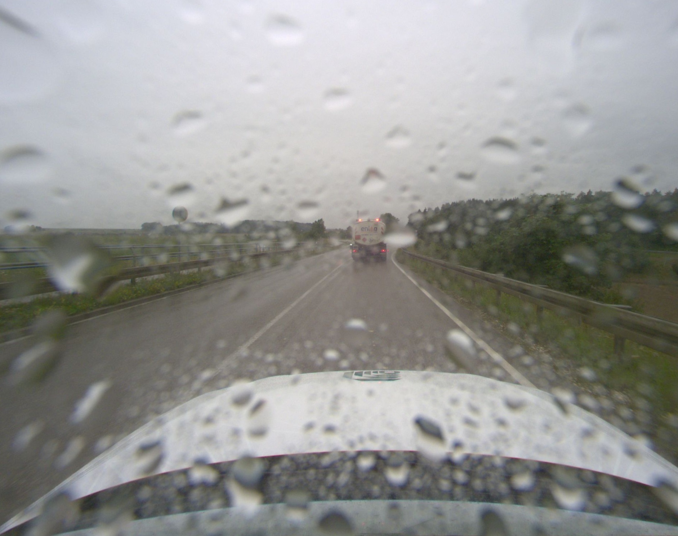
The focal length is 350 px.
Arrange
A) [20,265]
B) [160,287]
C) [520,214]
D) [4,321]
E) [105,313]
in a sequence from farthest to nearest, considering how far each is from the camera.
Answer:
[520,214]
[160,287]
[105,313]
[20,265]
[4,321]

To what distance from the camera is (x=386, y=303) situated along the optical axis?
8244 millimetres

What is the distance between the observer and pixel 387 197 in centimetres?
2347

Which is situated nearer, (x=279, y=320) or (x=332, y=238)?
(x=279, y=320)

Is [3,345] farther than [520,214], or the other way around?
[520,214]

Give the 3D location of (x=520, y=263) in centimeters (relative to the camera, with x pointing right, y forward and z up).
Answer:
(739, 1363, 17)

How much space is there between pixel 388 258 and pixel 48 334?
19147 millimetres

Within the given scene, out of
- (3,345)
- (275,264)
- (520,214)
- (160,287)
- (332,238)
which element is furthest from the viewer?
(332,238)

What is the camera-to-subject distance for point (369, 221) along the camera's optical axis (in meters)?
23.9

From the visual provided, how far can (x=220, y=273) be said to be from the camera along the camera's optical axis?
14.7 metres

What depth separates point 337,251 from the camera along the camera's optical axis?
2413cm

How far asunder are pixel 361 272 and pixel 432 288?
13356mm

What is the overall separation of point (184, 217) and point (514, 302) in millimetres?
11637

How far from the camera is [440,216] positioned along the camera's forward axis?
151 feet

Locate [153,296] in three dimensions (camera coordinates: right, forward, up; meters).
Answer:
(-4.99, 10.06, -0.73)

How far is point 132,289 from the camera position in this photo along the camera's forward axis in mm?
10357

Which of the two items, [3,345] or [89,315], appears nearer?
[3,345]

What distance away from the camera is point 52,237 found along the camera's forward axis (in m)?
13.4

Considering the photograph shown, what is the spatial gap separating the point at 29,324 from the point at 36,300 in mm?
1405

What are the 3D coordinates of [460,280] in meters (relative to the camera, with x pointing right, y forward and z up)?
(3.89, 10.86, -0.39)

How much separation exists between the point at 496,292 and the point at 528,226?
716 cm

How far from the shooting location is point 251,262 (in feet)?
67.9

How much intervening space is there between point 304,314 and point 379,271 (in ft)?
56.2
